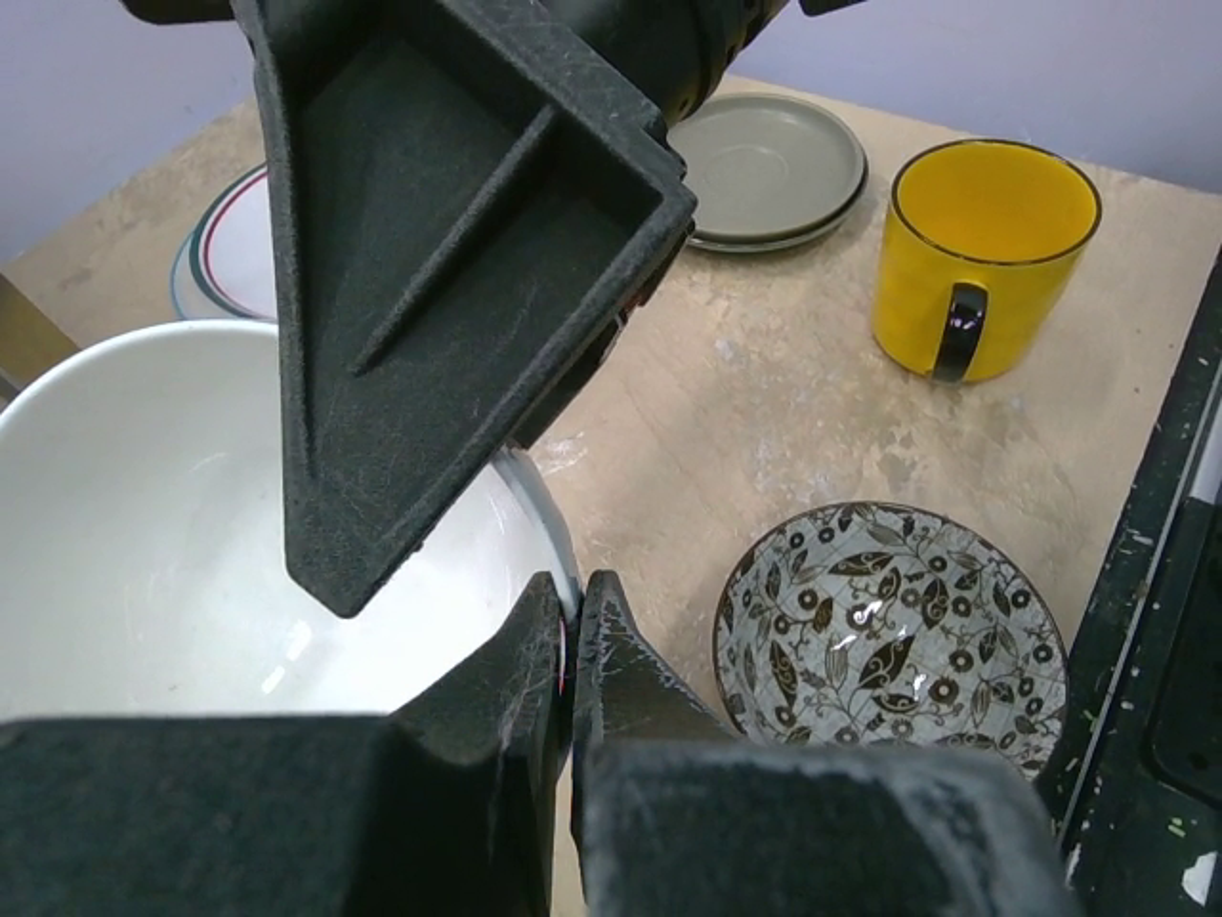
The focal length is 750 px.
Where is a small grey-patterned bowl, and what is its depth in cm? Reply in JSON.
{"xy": [875, 621], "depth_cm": 30.5}
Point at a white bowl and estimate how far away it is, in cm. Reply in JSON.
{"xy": [149, 600], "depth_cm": 15.4}
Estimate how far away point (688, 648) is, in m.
0.321
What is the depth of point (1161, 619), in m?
0.305
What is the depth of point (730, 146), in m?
0.488
